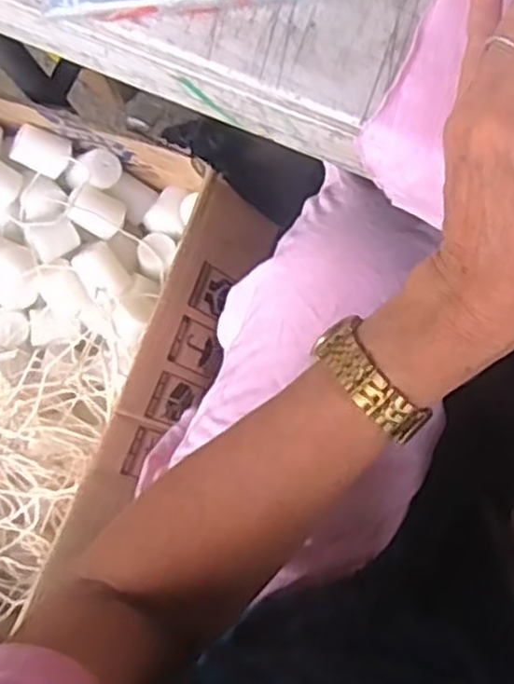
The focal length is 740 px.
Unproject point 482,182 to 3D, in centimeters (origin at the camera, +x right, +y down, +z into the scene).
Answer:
(7.7, -5.4, 24.3)

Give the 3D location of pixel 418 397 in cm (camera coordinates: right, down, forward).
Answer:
(6.1, 2.1, 27.2)

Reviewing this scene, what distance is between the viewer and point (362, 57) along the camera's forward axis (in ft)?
1.011

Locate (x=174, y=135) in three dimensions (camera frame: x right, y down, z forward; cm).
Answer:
(-11.6, -30.3, 110.4)

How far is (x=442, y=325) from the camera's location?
26.8 cm

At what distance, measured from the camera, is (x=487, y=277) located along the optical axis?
25.6 centimetres

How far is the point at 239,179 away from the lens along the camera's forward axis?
42.14 inches

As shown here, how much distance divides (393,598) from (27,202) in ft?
1.549

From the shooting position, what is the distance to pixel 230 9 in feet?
1.045

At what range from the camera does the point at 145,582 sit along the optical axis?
294 mm

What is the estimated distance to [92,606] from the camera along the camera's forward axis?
11.55 inches

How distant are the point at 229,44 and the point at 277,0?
28 mm

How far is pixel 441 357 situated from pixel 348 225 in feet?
0.509

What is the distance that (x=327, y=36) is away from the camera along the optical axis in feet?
1.025

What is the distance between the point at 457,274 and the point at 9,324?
1.718 ft

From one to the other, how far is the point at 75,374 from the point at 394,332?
0.442m

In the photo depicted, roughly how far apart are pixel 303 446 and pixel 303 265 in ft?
0.486

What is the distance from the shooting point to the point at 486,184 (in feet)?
0.794
